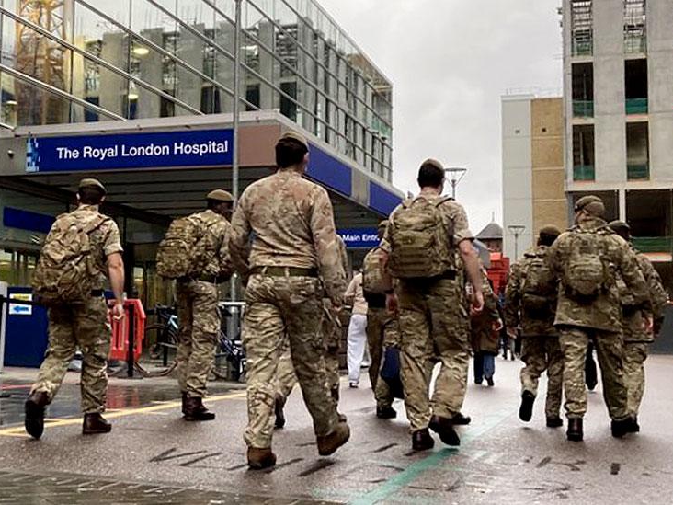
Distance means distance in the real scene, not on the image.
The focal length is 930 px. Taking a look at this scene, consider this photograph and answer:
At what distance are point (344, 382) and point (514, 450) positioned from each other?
6.94 metres

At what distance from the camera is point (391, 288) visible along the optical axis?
7408mm

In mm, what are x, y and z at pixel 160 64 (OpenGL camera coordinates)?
(-4538, 4836, -23687)

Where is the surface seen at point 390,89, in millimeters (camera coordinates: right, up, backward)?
(2616, 7936, -45278)

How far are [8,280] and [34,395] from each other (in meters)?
12.3

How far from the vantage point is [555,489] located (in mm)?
5316

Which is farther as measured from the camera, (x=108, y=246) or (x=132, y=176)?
(x=132, y=176)

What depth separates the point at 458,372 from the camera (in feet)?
22.4

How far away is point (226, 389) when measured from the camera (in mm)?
11429

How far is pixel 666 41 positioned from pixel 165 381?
4193 cm

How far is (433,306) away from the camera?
6834mm

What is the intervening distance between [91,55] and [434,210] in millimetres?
16029

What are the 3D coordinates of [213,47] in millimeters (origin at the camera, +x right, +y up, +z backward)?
(-3498, 5844, -26249)

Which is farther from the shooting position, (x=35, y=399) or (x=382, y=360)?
(x=382, y=360)

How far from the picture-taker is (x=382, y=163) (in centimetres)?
4291

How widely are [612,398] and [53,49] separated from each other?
1563 cm

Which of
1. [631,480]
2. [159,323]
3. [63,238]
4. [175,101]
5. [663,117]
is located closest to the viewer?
[631,480]

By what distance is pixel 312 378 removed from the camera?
226 inches

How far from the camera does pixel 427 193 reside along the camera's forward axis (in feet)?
23.4

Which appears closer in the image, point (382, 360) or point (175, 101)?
point (382, 360)

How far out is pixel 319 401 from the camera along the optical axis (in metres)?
5.79

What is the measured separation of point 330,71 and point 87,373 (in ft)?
99.4

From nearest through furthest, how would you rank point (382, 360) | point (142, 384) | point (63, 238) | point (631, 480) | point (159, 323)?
point (631, 480), point (63, 238), point (382, 360), point (142, 384), point (159, 323)
